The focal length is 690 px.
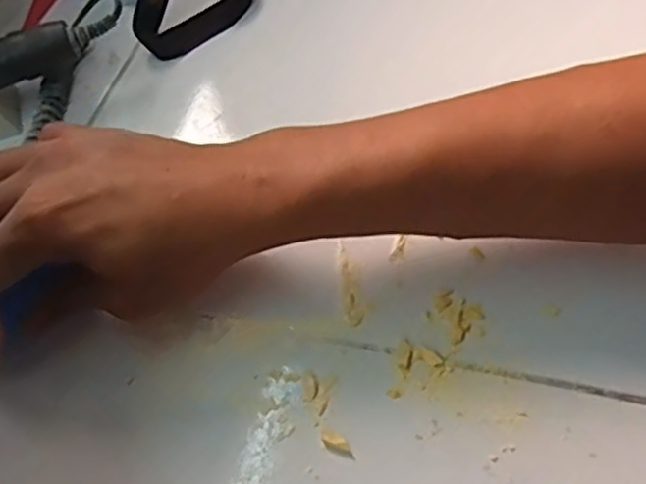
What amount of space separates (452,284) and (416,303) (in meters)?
0.022

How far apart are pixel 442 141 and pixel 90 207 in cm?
15.3

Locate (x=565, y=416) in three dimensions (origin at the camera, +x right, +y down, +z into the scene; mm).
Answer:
(110, 79, 311)

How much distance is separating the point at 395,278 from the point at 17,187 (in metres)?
0.185

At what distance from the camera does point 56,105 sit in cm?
44.7

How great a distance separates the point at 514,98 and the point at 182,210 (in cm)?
15.3

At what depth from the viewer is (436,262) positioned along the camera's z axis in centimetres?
36.2

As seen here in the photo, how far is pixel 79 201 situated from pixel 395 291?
0.521 feet

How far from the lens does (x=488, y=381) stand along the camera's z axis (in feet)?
1.065

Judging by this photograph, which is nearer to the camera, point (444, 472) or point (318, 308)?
point (444, 472)

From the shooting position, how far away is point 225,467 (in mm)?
319

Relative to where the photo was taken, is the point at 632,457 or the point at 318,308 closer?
the point at 632,457

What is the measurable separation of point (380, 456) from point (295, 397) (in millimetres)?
49

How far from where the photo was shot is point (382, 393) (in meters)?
0.327

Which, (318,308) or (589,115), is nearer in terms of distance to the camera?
(589,115)

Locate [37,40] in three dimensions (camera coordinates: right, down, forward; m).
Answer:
(-0.172, -0.122, 0.422)

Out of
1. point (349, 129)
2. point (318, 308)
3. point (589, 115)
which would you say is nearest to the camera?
point (589, 115)

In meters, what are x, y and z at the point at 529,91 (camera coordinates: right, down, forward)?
(0.091, -0.066, 0.299)

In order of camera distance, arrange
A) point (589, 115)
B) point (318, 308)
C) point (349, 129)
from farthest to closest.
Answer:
point (318, 308), point (349, 129), point (589, 115)

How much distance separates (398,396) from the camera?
0.325 m

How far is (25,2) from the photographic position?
485 millimetres

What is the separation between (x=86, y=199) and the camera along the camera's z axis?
0.974ft

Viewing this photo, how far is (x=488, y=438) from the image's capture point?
31.0cm
